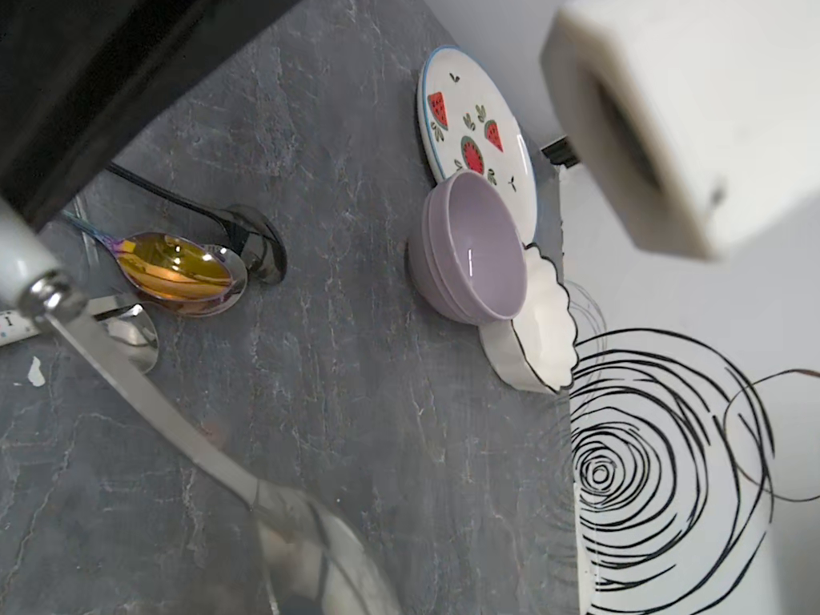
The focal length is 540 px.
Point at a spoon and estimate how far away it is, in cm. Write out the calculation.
Location: (179, 271)
Opposite edges: (143, 291), (157, 233)
Apparent span = √((157 - 143)² + (291 - 233)²) = 60 px
Actual span ≈ 2.9 cm
Distance from the camera = focal length · actual span / apparent span = 540 · 2.9 / 60 = 26.1 cm
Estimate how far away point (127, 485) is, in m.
0.247
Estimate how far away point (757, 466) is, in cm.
53.6
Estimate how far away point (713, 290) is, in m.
0.618
